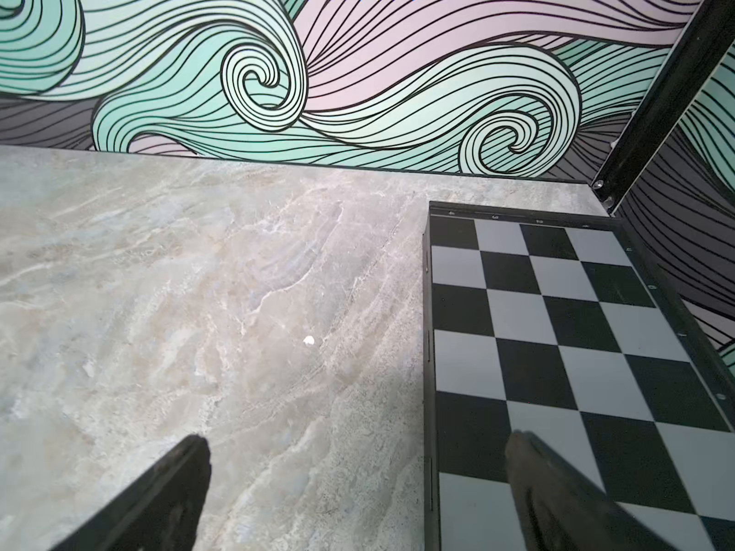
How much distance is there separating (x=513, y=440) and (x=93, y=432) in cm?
24.3

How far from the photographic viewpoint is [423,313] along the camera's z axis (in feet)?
0.826

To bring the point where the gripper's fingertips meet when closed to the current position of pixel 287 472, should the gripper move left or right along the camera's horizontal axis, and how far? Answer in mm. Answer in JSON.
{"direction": "left", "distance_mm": 44}

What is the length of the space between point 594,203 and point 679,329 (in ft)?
0.691

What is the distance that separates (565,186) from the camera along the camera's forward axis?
40.5cm

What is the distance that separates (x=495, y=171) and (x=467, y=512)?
42.3 centimetres

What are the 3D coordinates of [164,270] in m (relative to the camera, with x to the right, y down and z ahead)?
(-0.188, -0.004, 0.276)

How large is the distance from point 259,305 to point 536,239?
9.47 inches

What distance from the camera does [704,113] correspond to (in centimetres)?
29.9

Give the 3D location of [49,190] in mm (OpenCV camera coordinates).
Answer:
(-370, -92, 340)

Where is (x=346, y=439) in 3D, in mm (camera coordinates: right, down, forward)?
(-14, 97, 196)

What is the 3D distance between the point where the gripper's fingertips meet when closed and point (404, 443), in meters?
0.115

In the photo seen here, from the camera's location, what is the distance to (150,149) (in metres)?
0.440

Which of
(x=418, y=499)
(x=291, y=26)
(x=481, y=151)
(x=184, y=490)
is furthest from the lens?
(x=481, y=151)

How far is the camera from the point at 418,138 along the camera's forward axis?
17.20 inches

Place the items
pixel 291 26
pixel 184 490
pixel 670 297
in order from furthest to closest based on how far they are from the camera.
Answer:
pixel 291 26, pixel 670 297, pixel 184 490

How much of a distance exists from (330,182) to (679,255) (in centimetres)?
36.5

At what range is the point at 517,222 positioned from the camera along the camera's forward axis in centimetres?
28.5

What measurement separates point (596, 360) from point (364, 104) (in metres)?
0.367

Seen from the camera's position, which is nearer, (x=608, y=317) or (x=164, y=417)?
(x=164, y=417)

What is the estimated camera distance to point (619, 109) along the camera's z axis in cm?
40.3

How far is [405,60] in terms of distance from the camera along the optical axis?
0.381 m

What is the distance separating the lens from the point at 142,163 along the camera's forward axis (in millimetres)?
383

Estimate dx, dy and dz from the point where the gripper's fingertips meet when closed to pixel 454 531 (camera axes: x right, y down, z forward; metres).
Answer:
(0.042, 0.056, 0.044)

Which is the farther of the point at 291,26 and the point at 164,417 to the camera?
the point at 291,26

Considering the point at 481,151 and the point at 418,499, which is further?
the point at 481,151

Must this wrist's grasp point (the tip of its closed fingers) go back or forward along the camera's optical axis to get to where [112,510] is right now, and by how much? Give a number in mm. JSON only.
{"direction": "back", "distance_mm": 32}
